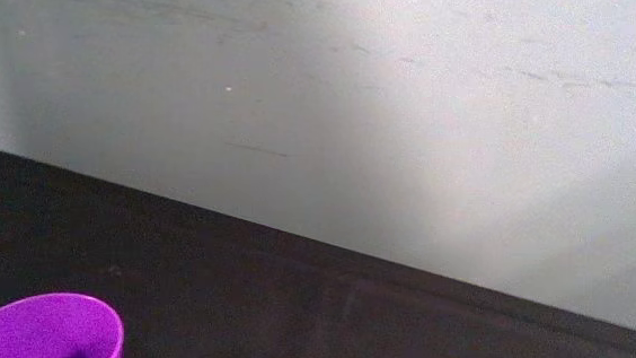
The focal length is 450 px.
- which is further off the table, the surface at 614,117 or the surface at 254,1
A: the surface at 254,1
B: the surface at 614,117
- A: the surface at 254,1
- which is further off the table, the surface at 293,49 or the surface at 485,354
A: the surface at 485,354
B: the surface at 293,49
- B: the surface at 293,49
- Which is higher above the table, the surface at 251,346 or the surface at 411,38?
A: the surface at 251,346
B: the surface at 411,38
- B: the surface at 411,38
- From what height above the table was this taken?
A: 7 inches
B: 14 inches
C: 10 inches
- C: 10 inches
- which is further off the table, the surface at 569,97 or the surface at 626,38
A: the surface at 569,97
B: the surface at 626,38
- B: the surface at 626,38
